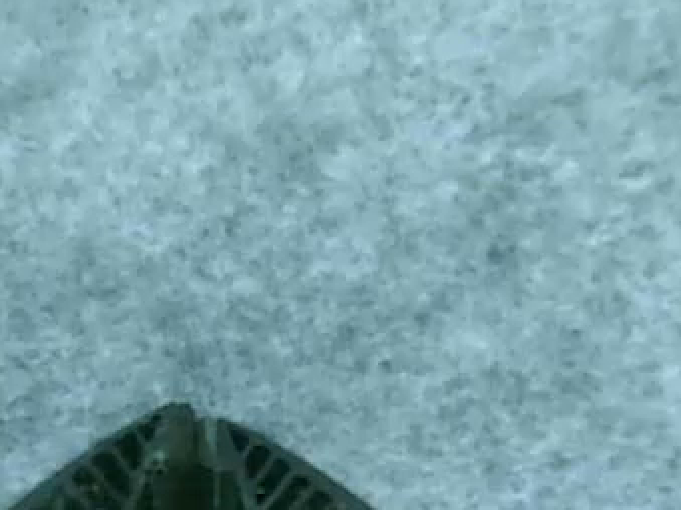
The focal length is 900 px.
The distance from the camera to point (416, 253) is 0.12 metres.
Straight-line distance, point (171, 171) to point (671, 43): 0.07 metres.
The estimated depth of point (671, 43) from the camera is 0.12 metres.
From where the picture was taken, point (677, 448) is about 0.12 metres away.
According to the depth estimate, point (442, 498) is 0.12 metres from the camera.
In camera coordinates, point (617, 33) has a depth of 0.12 metres.
